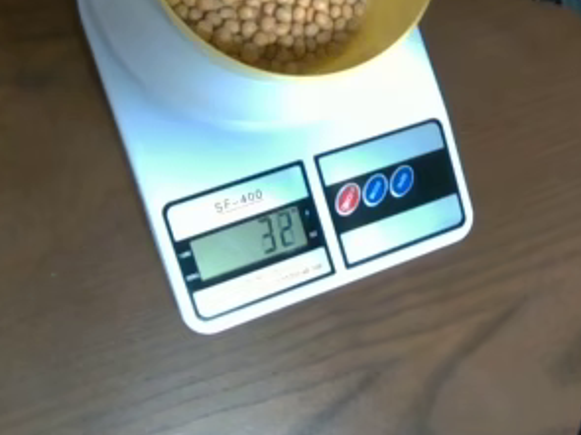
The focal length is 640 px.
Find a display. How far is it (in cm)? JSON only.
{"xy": [268, 235], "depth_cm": 29.2}
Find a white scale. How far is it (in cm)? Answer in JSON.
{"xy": [300, 176], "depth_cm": 29.4}
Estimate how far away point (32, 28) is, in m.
0.292
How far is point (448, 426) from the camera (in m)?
0.325
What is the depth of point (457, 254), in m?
0.332
